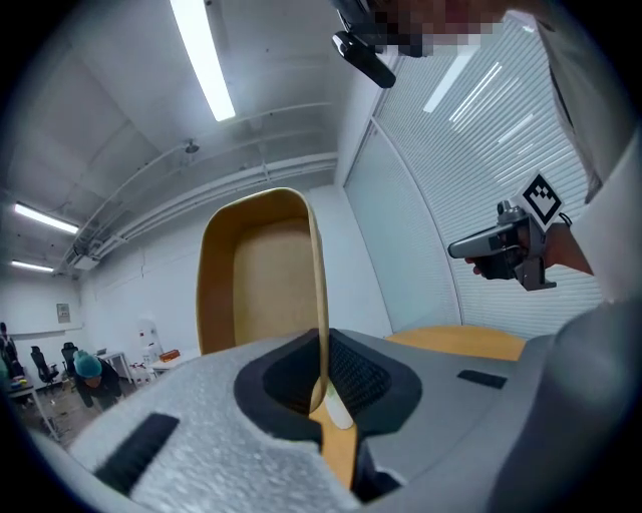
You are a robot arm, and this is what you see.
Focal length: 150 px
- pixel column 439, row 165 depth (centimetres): 68.1
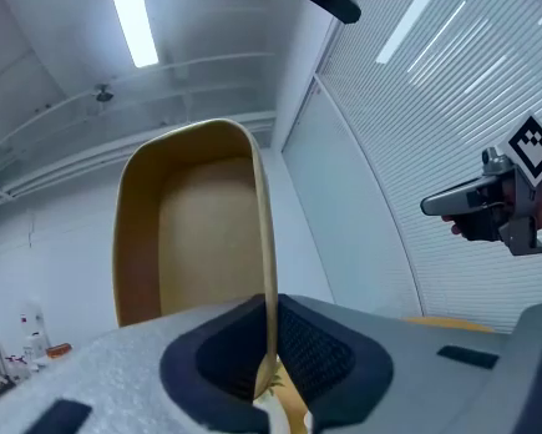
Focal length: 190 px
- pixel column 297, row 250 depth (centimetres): 205.9
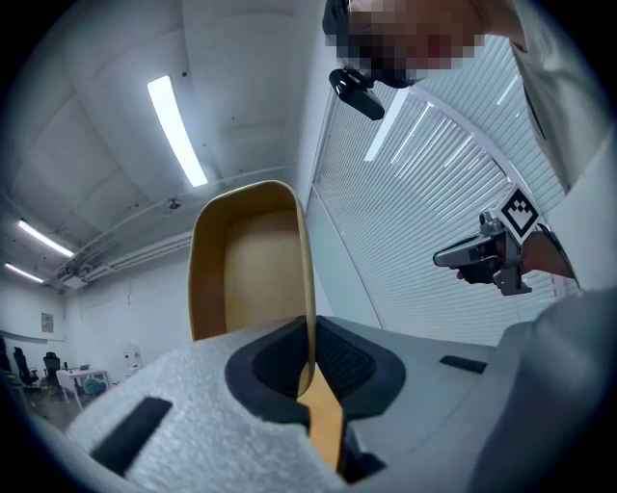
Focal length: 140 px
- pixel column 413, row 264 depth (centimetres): 67.7
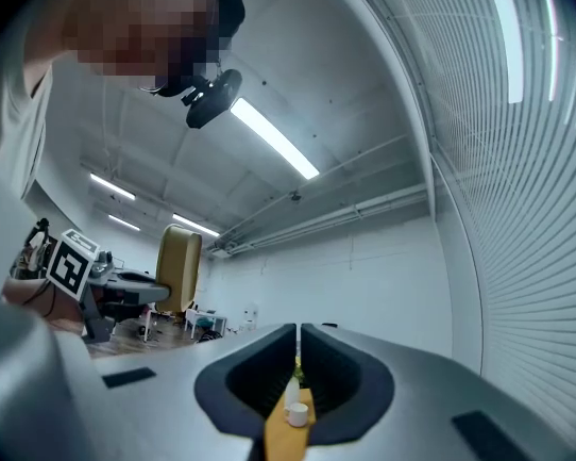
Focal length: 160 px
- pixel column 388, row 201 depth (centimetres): 200.5
